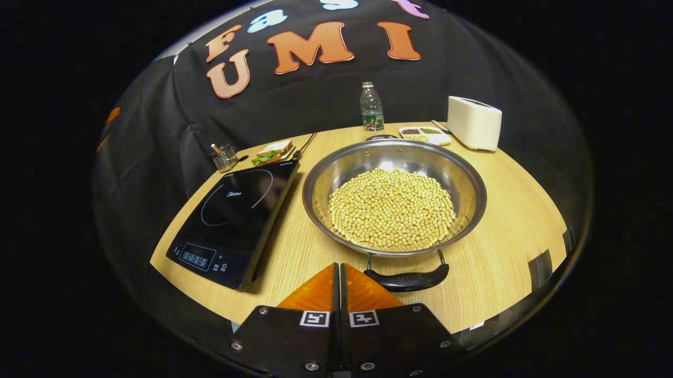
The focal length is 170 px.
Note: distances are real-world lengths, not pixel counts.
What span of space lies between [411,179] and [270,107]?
27.21 inches

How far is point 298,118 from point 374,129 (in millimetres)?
418

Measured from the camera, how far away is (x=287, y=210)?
293 millimetres

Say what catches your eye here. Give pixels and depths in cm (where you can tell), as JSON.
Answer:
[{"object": "divided snack dish", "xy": [425, 135], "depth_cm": 43.5}, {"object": "water bottle", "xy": [371, 107]}, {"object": "black induction cooktop", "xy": [236, 218], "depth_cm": 22.1}, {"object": "steel pot", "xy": [394, 157], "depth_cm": 28.5}, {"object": "small wire holder", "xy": [223, 156]}, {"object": "white toaster", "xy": [474, 123]}]

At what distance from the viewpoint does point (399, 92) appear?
56.2 cm

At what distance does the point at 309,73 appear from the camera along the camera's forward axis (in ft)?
1.70

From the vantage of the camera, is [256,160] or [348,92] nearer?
[256,160]

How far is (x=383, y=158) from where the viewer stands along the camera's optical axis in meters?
0.29

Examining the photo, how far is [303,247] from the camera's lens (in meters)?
0.22

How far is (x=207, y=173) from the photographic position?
2.588 feet

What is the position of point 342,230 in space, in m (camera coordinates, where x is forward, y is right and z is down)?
(0.216, 0.006, 0.056)

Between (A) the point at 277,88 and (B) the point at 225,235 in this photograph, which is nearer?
(B) the point at 225,235

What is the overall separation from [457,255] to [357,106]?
0.69 metres

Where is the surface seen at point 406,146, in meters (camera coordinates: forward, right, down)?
(0.267, 0.121, -0.093)

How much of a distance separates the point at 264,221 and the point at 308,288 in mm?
138

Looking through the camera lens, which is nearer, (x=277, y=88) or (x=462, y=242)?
(x=462, y=242)

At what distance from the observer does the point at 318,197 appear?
0.23m

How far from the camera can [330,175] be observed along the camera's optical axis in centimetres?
27.0
